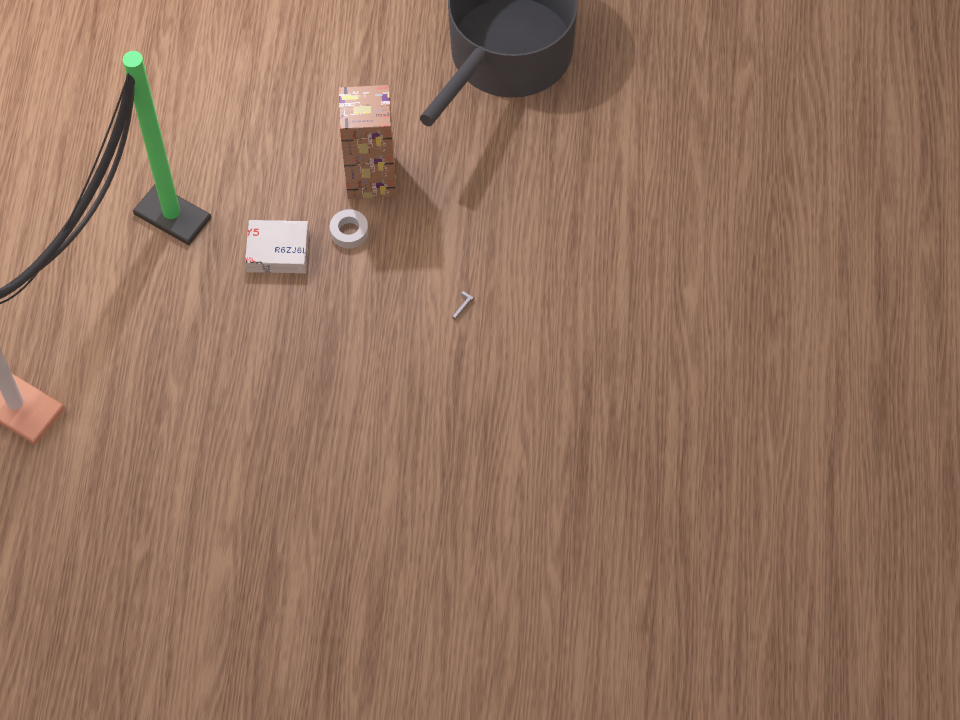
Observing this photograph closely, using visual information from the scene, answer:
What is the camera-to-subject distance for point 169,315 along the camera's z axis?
123.21 inches

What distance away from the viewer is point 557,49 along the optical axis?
323.7 cm

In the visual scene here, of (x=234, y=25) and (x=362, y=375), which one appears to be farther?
(x=234, y=25)

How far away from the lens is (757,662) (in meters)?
2.876

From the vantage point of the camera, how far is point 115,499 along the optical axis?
9.817 ft

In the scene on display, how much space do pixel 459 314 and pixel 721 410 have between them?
1.347 feet

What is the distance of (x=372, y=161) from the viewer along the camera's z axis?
313.2 cm

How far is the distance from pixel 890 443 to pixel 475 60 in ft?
2.768

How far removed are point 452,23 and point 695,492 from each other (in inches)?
32.35

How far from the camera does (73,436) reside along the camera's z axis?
303.8cm

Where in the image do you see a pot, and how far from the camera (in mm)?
(507, 47), 3347 mm

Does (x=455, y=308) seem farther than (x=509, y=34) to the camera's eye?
No

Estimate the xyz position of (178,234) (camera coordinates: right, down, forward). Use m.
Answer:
(-0.454, -0.189, 3.177)

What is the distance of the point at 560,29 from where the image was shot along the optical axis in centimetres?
336.2

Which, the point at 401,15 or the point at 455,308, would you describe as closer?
the point at 455,308

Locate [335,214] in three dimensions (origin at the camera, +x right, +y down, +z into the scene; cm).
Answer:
(-21.8, -22.0, 318.7)

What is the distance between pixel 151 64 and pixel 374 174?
0.444 metres

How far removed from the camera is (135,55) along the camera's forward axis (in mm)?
2850
